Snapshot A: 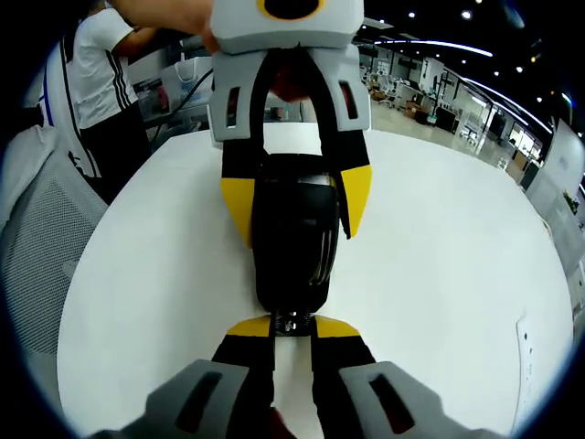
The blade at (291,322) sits 108 mm from the camera.
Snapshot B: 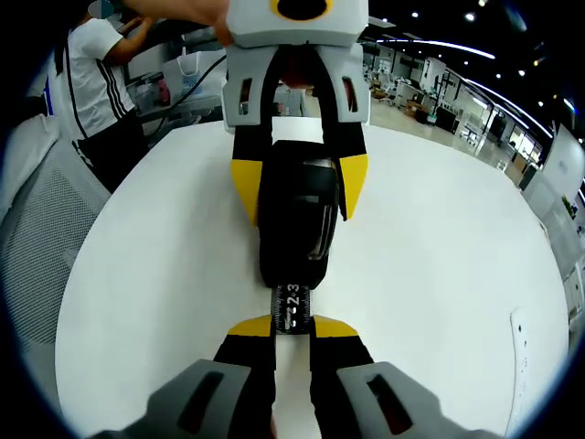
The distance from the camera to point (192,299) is 128 mm.
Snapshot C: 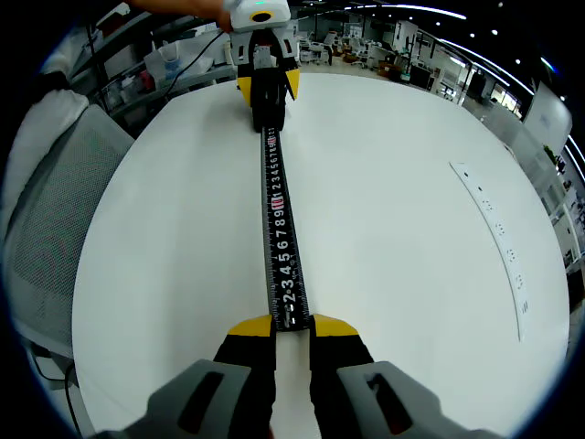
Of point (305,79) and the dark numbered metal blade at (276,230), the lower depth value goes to the dark numbered metal blade at (276,230).
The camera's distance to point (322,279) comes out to 142 mm.
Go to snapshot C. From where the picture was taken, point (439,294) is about 130 mm away.
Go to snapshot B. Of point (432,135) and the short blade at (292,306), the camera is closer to the short blade at (292,306).
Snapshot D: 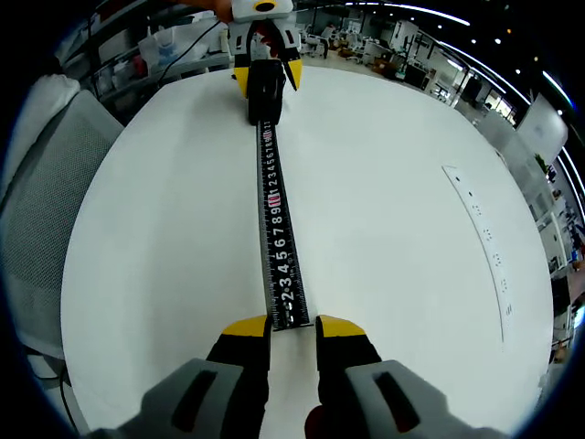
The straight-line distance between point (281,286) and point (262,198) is 79 mm.
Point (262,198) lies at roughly 165 mm from the camera.
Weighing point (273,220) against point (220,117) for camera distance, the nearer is point (273,220).
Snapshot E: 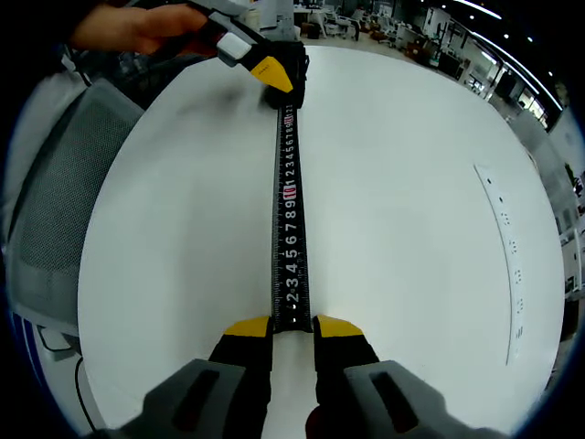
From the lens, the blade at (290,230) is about 137 mm away.
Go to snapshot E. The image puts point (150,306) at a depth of 125 mm.
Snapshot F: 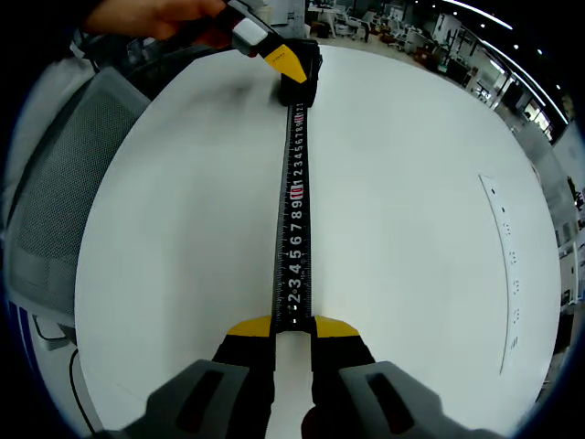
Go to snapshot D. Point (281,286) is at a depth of 126 mm.
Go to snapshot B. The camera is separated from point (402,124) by 2744 mm.
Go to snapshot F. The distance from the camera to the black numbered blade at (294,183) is 151 mm.
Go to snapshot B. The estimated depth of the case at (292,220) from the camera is 101 mm.
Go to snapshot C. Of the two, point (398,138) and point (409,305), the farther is point (398,138).
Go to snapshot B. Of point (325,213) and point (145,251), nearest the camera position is point (325,213).
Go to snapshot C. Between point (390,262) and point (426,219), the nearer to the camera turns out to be point (390,262).
